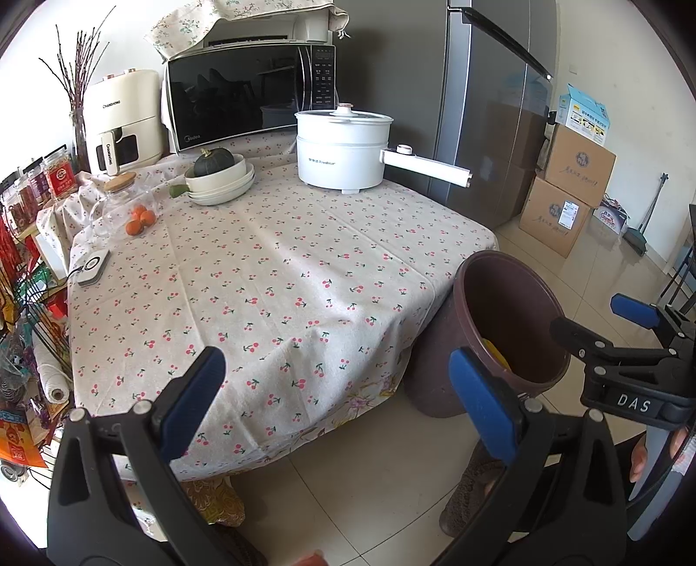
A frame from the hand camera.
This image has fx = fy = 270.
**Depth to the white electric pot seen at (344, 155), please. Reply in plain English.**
Measured from the camera, the white electric pot seen at (344, 155) is 53.3 cm away.

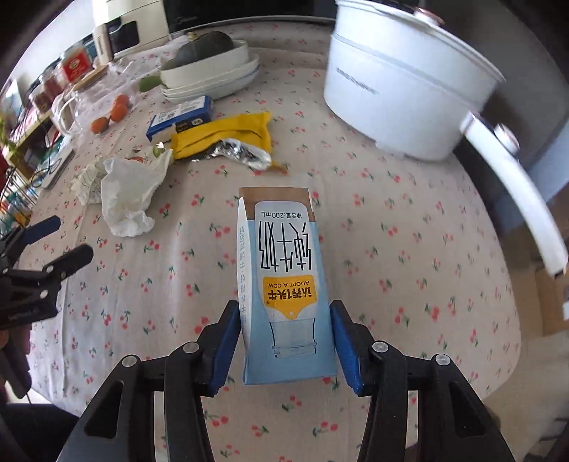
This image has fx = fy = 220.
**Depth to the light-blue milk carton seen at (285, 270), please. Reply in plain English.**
Measured from the camera, the light-blue milk carton seen at (285, 270) is 11.0 cm away.

